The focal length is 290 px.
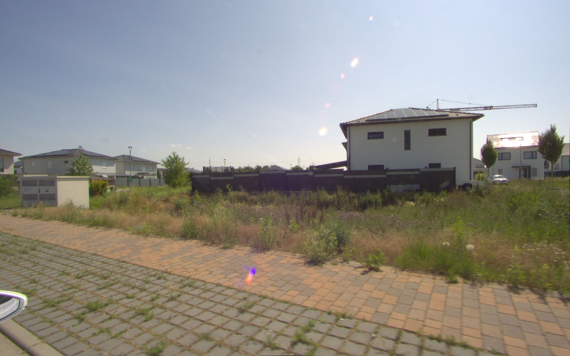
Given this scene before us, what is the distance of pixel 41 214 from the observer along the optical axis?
11563mm

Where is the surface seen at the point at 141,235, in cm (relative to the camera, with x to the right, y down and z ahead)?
(-370, 129, 750)

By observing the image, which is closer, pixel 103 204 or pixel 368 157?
pixel 103 204

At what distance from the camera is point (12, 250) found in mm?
6106

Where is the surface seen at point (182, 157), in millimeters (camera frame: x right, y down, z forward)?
(-12888, -3077, 36555)

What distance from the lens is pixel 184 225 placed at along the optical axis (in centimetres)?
720

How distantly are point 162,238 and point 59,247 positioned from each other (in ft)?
7.00

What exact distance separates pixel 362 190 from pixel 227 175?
12344 millimetres

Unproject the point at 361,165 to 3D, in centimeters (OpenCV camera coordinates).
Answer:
(719, -164, 2766)

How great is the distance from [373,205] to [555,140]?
20214mm

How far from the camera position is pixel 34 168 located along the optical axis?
5431cm

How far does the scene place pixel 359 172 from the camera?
2425 centimetres

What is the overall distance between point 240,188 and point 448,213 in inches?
676

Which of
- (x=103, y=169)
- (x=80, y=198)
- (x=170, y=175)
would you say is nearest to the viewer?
(x=80, y=198)

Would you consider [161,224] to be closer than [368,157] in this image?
Yes

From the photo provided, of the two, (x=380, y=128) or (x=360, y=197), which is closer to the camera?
(x=360, y=197)

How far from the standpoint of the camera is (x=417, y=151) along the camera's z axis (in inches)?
1036

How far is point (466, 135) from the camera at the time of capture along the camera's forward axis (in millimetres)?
25285

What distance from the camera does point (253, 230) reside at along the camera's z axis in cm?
695

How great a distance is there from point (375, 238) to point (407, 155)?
20742 mm

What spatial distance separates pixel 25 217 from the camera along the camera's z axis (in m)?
11.6

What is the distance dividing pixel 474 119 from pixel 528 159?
3790 centimetres

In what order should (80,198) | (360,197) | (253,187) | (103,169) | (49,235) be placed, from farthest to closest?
(103,169) → (253,187) → (360,197) → (80,198) → (49,235)
